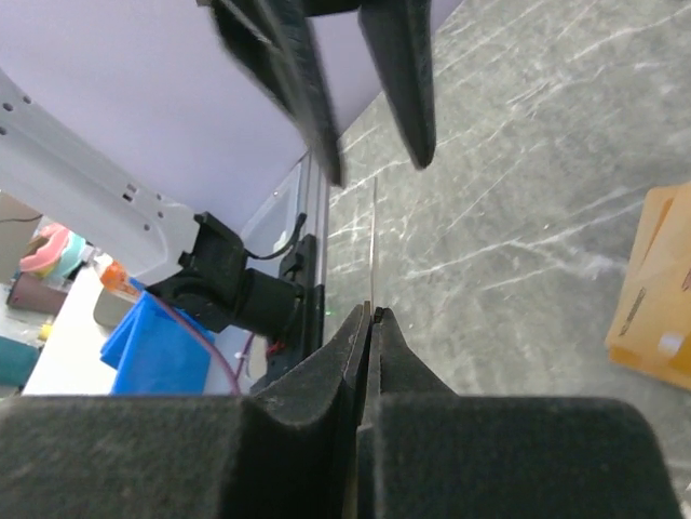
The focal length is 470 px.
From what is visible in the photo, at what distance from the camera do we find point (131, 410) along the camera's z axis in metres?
0.034

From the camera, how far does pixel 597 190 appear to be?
26.1 cm

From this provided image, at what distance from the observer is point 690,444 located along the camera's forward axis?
0.175 meters

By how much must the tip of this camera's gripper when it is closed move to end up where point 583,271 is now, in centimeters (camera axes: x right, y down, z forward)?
(12.3, -1.1, 9.8)

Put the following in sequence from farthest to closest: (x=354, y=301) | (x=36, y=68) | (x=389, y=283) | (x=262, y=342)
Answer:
(x=36, y=68) > (x=262, y=342) > (x=354, y=301) > (x=389, y=283)

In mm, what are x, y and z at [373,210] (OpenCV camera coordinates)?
(29, -51, 482)

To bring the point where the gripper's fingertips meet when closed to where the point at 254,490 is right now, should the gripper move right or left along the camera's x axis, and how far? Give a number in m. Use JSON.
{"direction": "left", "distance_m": 0.016}

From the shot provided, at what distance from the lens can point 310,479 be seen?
0.173ft

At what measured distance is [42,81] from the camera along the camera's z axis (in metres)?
0.632

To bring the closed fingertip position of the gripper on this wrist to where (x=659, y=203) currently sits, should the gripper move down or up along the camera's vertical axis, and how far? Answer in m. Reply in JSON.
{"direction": "up", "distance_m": 0.046}

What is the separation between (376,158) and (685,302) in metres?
0.378

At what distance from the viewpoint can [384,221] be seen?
0.453 meters

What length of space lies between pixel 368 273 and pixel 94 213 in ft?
0.743

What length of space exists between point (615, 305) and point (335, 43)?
1.602 feet

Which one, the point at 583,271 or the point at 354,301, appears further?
the point at 354,301

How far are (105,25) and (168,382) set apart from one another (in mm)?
437

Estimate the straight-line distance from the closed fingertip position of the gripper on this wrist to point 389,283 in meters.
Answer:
0.255

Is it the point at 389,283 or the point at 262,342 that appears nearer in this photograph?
the point at 389,283

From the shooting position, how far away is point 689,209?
0.668ft

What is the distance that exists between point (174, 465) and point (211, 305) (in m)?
0.427

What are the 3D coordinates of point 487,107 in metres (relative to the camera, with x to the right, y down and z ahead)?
(0.121, -0.129, 0.386)

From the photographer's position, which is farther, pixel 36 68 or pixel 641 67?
pixel 36 68

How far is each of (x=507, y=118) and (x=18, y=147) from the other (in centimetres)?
35.0

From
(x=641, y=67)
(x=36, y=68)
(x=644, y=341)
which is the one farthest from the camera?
(x=36, y=68)

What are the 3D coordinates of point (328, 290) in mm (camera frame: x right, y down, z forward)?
(-16, 32, 491)

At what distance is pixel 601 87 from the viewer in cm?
28.9

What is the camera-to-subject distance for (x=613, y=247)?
0.781 feet
